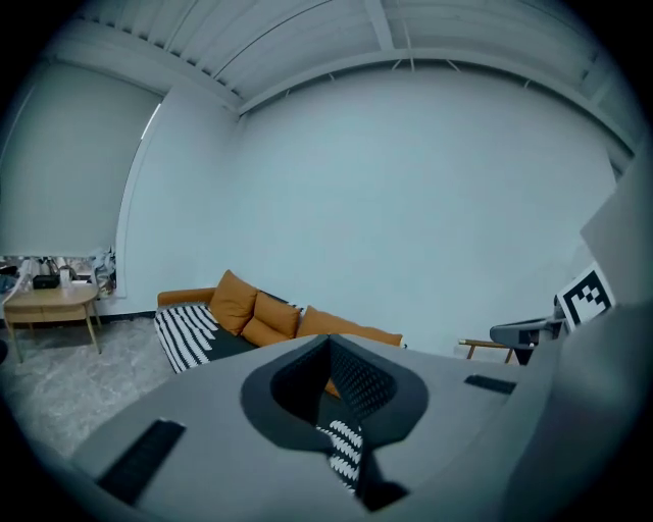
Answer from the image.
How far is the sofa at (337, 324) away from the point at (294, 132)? 150.4 cm
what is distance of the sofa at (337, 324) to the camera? 73.0 cm
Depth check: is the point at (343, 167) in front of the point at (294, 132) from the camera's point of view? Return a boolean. true
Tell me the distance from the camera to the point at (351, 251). 85.1 cm
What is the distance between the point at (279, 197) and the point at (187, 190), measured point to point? 117.2 cm
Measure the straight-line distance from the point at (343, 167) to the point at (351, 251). 54.2 cm
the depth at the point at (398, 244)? 74.7 cm
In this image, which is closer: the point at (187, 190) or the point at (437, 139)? the point at (437, 139)
